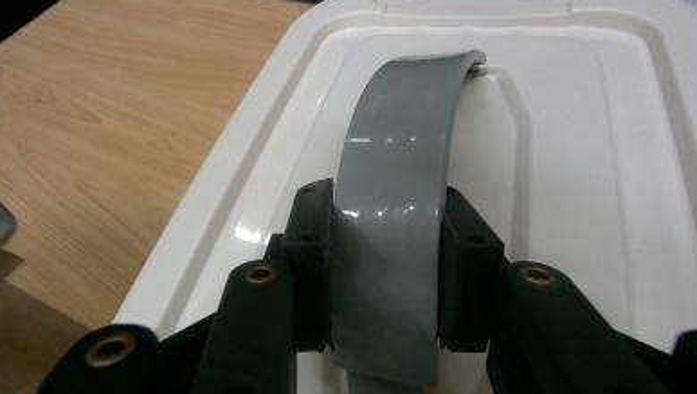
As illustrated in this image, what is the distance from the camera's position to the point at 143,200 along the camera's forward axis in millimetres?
269

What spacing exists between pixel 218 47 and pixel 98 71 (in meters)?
0.123

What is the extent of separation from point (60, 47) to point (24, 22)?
148mm

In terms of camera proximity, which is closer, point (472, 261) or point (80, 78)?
point (472, 261)

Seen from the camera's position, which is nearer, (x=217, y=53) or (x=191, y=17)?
(x=217, y=53)

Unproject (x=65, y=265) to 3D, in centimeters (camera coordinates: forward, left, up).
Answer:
(24.9, 18.5, -4.5)

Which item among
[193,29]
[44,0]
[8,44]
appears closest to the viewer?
[193,29]

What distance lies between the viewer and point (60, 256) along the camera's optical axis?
0.832 ft

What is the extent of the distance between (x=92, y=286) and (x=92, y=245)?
0.032 metres

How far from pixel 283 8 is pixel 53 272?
29.3 cm

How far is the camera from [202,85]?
1.074ft

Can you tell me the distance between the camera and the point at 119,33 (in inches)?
15.63

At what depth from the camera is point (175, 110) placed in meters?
0.316

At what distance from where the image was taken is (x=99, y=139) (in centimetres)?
31.1

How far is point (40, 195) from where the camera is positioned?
0.288 meters

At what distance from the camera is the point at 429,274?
78 millimetres

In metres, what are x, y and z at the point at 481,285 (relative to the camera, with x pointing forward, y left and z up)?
(0.072, -0.024, -0.016)

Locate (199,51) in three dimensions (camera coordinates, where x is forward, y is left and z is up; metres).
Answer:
(0.355, 0.138, 0.135)

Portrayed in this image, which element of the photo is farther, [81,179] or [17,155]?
[17,155]

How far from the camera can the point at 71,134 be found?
321 mm

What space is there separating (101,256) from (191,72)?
175 mm

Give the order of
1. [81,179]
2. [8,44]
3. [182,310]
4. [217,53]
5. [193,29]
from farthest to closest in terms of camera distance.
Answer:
[8,44] > [193,29] > [217,53] > [81,179] > [182,310]

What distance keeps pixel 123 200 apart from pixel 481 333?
0.889ft
